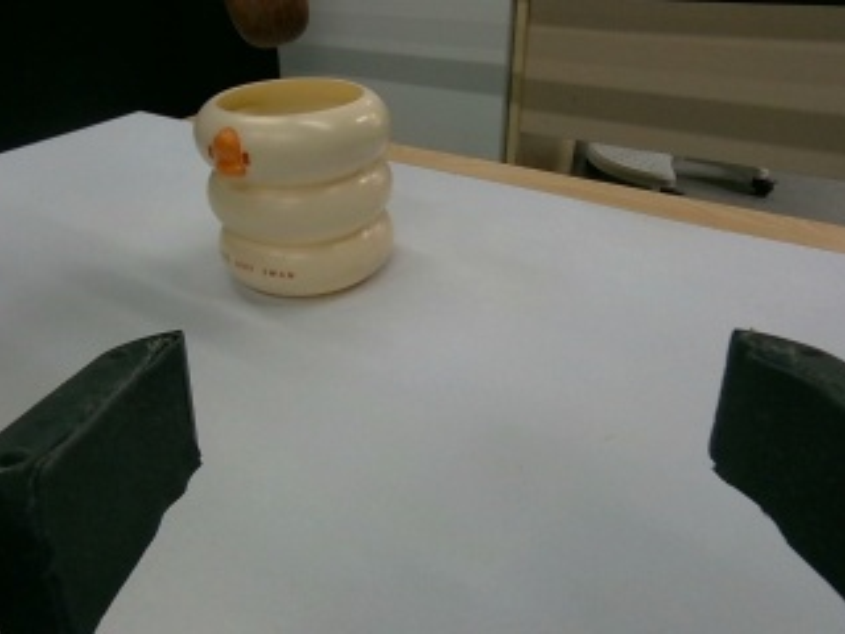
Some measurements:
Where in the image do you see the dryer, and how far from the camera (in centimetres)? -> I can't see the dryer here.
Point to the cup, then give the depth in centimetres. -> (299, 186), 28.5 centimeters
